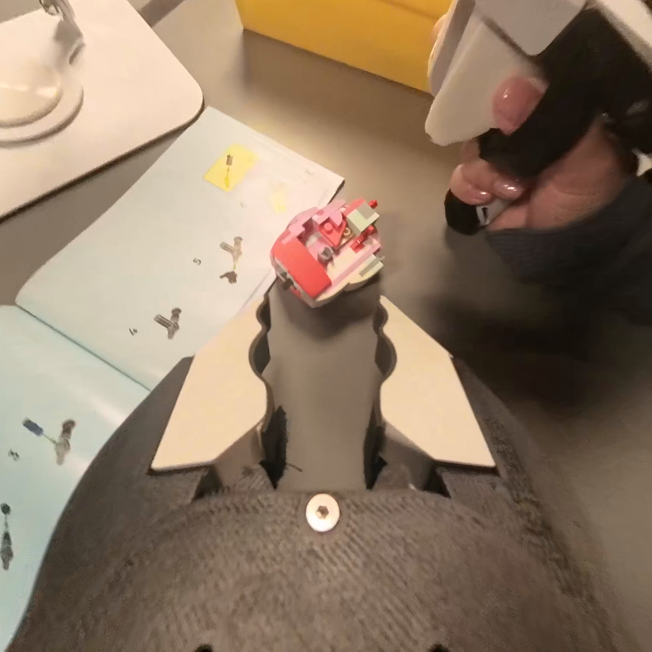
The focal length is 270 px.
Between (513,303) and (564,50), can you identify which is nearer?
(564,50)

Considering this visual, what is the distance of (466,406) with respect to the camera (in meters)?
0.076

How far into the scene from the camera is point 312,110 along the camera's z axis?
8.75 inches

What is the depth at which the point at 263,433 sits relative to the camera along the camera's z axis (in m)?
0.071

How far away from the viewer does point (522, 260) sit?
0.560 ft

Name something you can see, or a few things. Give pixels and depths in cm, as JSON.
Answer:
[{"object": "open pale-blue booklet", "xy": [141, 265], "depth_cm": 18.1}]

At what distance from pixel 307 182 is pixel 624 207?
18.0 centimetres

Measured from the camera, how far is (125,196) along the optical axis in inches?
7.61

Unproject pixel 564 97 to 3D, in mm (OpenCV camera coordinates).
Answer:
(82, -78, 94)

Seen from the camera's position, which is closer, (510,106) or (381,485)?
(381,485)

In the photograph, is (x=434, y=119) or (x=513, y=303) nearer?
(x=434, y=119)

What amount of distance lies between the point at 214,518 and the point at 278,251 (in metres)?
0.130

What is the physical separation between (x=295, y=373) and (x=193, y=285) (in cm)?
8.8

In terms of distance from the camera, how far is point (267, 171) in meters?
0.205

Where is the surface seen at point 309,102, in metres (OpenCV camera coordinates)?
(-0.014, -0.183, 0.224)

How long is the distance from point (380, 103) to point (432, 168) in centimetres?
7.4

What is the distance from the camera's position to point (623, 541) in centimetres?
15.7

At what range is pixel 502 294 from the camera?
192mm
